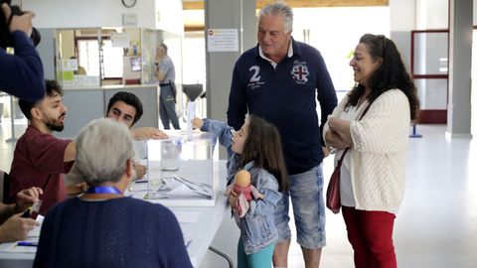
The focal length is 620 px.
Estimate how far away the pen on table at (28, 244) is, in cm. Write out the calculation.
Endpoints: (16, 243), (37, 244)
Actual size ≈ 7.3 cm
Apparent size = √((37 - 16)² + (244 - 243)²) = 21 px
Distance = focal length · actual size / apparent size = 620 · 7.3 / 21 = 215.5 cm
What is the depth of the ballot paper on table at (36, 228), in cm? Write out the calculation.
Endpoints: (42, 215), (32, 237)
Actual size ≈ 8.8 cm
Apparent size = √((42 - 32)² + (237 - 215)²) = 24 px
Distance = focal length · actual size / apparent size = 620 · 8.8 / 24 = 227.3 cm
